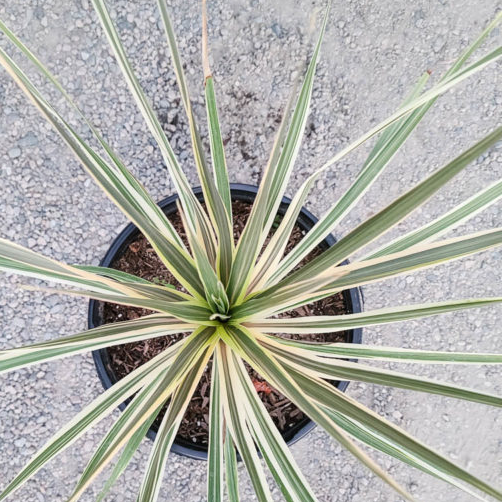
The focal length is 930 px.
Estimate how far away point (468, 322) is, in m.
1.094
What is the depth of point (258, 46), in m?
1.081
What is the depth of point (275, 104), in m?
1.077
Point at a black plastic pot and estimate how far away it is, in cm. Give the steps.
Position in the image: (171, 209)
Opposite edges: (89, 327), (359, 289)
Size in pixels = sqrt((359 - 89)**2 + (327 - 289)**2) = 273 px
Actual size ~ 27.0 cm
Depth = focal length * actual size / size in pixels = 930 * 27.0 / 273 = 92.0 cm
